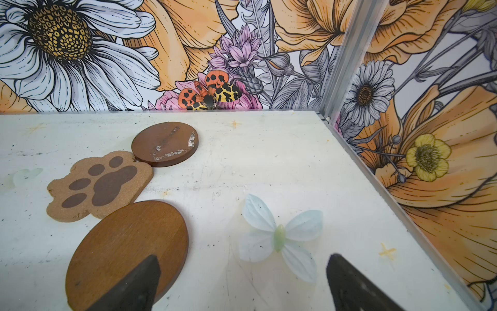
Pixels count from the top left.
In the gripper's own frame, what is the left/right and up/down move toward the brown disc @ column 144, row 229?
Left: 0.111 m, down: 0.063 m.
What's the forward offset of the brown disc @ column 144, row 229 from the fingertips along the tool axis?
Around 0.085 m.
